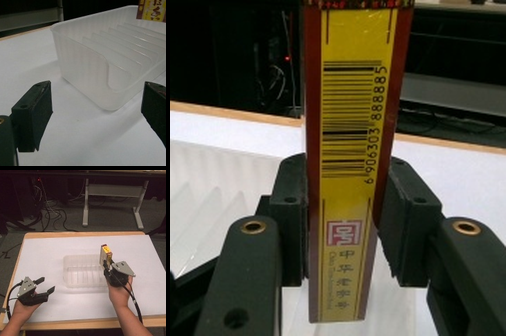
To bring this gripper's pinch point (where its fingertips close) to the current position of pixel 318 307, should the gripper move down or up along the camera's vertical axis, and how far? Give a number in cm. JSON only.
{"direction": "down", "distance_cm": 4.2}

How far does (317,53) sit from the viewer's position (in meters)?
0.07

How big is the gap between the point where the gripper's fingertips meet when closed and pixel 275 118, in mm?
410

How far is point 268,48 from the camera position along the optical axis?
177.6 centimetres

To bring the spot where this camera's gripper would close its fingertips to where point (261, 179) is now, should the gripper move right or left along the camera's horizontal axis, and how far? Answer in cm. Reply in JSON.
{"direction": "left", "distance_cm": 5.5}

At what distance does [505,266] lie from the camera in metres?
0.06

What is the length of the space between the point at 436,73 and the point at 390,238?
1.66m

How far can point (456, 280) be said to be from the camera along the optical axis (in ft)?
0.21

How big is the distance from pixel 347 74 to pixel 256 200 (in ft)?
0.55

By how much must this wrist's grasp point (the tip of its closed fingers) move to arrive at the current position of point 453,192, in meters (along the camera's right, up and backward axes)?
(0.125, -0.018, -0.229)

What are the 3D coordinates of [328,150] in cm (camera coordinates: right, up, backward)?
(-0.3, 0.5, -8.0)

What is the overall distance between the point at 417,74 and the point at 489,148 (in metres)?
1.27

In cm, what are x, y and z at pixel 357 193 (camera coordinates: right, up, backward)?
(0.5, -0.7, -8.7)

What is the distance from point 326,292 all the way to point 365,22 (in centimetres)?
8.3

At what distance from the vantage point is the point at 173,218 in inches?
9.37

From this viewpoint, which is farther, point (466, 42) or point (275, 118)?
point (466, 42)

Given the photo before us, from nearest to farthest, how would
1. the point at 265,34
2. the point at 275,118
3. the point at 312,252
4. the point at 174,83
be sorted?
1. the point at 312,252
2. the point at 275,118
3. the point at 174,83
4. the point at 265,34

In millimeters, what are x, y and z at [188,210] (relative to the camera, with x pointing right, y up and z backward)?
(-120, -34, -236)

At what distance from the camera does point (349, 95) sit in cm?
7.4

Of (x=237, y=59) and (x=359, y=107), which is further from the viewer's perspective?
(x=237, y=59)

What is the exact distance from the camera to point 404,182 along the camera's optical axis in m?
0.09

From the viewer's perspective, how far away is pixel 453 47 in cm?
150.9

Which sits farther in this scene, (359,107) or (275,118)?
(275,118)

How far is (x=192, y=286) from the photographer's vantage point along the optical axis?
65 millimetres

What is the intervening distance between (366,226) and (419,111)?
5.714ft

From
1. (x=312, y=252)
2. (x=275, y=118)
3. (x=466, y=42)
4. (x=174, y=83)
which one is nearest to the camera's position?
(x=312, y=252)

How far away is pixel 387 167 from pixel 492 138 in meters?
1.83
